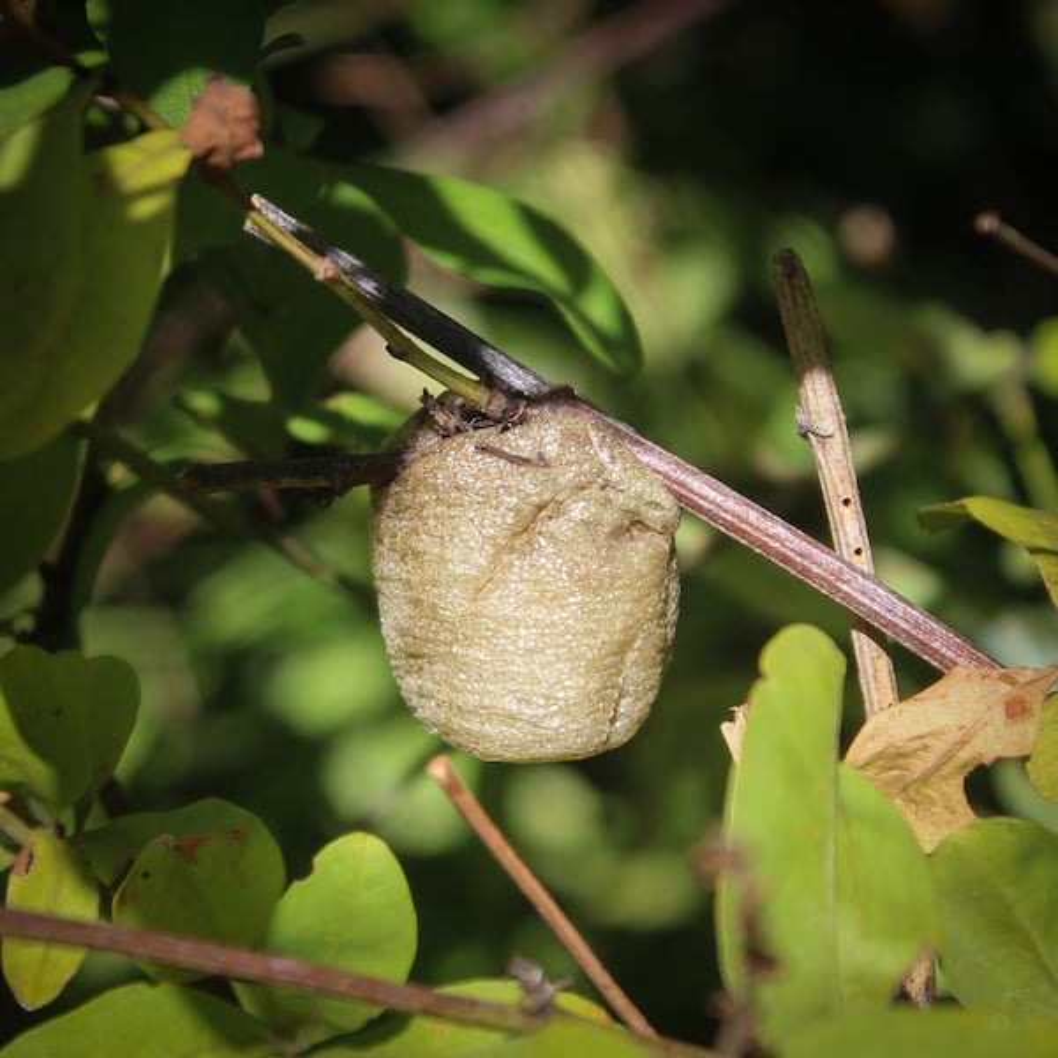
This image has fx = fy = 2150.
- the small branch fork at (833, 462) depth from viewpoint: 184 millimeters
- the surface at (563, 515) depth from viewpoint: 169 millimeters
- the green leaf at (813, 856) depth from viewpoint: 150 millimeters
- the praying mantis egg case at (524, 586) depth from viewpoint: 169 millimeters
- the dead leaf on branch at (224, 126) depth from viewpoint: 151 millimeters
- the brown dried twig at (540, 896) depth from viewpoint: 163 millimeters
